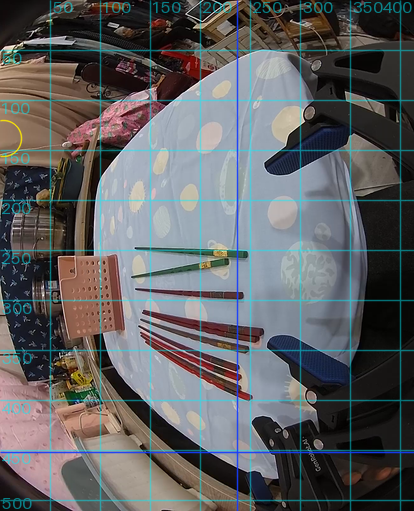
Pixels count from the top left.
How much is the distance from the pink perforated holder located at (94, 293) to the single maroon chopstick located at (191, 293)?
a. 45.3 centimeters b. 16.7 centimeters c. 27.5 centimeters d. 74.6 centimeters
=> c
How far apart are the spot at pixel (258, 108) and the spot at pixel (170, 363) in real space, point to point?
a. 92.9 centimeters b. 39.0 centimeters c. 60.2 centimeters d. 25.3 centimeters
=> b
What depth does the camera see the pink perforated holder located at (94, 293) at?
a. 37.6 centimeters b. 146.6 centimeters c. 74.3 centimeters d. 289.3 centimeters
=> a
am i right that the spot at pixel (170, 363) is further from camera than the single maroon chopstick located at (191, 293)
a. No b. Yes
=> b
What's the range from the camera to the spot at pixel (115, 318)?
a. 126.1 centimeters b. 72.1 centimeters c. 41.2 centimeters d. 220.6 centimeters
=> c
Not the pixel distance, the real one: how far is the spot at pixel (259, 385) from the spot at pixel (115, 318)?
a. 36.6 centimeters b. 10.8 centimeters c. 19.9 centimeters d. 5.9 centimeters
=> a
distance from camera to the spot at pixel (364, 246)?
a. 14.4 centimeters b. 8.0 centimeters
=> a
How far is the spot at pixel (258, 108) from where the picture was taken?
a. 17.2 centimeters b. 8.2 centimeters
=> a
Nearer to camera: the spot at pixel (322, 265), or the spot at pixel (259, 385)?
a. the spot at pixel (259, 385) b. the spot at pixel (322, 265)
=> b
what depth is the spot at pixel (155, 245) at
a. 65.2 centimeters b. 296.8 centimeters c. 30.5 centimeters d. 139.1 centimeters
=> c
